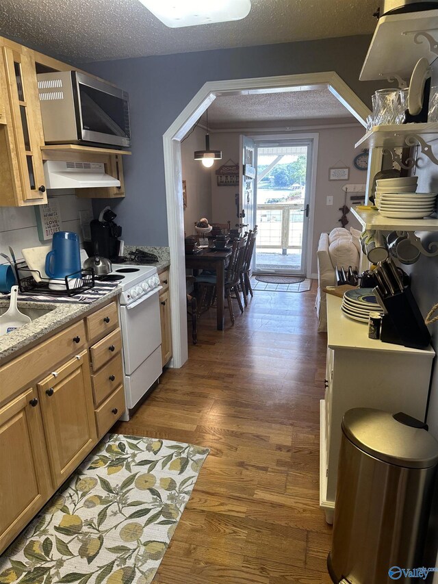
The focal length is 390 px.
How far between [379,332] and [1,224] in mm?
2131

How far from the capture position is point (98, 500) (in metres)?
1.98

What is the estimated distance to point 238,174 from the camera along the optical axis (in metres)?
6.38

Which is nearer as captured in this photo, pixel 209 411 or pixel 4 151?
pixel 4 151

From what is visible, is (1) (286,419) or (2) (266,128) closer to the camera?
(1) (286,419)

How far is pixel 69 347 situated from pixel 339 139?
17.9 ft

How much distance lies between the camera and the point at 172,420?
266 centimetres

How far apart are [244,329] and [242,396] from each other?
1.36 m

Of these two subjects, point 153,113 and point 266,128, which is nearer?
point 153,113

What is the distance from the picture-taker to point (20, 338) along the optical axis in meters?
1.58

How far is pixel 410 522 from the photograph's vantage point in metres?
1.33

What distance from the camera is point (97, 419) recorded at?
2.24m

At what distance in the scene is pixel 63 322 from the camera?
1827mm

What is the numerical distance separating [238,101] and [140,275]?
2.93 metres

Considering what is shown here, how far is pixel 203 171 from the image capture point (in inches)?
243

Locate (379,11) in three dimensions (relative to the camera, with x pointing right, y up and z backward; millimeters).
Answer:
(627, 1097, -1529)

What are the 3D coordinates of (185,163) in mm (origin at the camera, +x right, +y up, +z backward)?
(-454, 1760, -5352)

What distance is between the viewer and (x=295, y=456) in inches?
90.4

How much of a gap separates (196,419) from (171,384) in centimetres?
53

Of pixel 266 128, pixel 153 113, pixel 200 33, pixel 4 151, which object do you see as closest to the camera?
pixel 4 151

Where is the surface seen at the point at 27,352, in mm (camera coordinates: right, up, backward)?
(-799, -251, -1634)

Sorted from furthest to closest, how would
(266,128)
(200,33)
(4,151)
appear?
(266,128)
(200,33)
(4,151)

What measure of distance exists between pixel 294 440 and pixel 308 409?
0.38 meters
